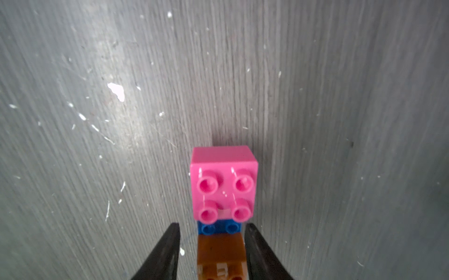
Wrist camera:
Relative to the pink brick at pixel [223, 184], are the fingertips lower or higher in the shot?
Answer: In the shot, the fingertips appear lower than the pink brick at pixel [223, 184].
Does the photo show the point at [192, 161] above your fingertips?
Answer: Yes.
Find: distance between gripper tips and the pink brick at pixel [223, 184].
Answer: My estimate: 38 mm.
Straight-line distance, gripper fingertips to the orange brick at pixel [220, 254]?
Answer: Something like 11 mm.
